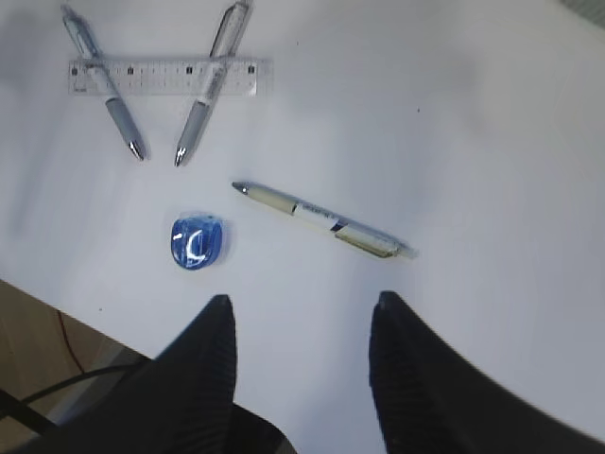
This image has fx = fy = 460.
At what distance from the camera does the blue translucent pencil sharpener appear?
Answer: around 35.9 cm
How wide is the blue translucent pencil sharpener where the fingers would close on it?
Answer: around 3.9 cm
